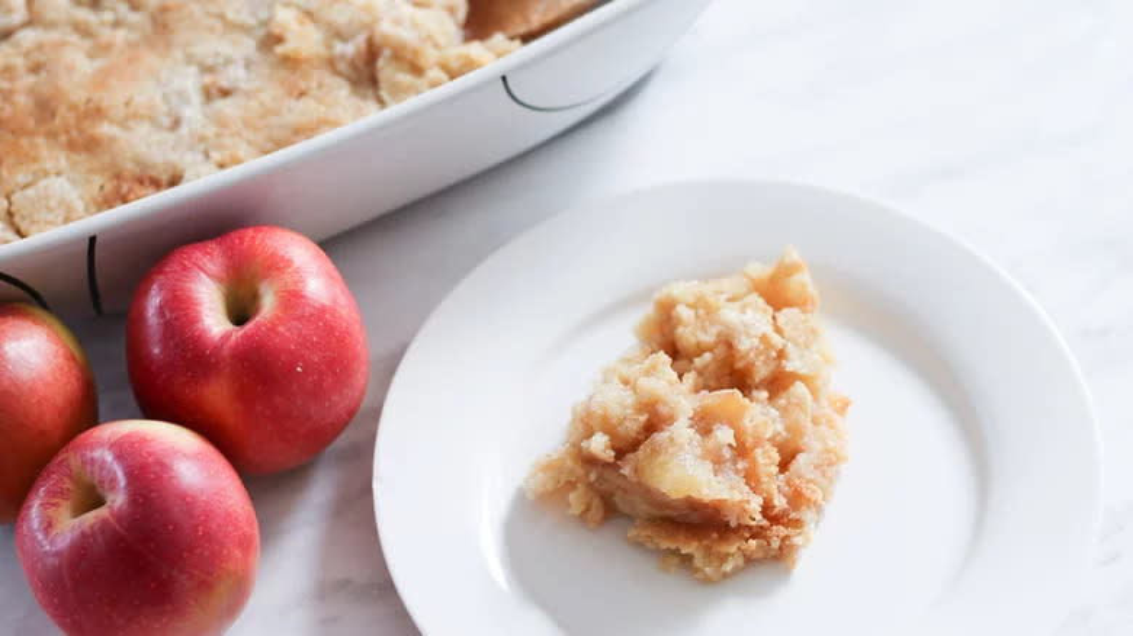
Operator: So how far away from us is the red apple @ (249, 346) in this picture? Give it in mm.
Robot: ~535 mm.
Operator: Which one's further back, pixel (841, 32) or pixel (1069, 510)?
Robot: Pixel (841, 32).
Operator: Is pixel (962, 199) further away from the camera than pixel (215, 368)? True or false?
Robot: True.
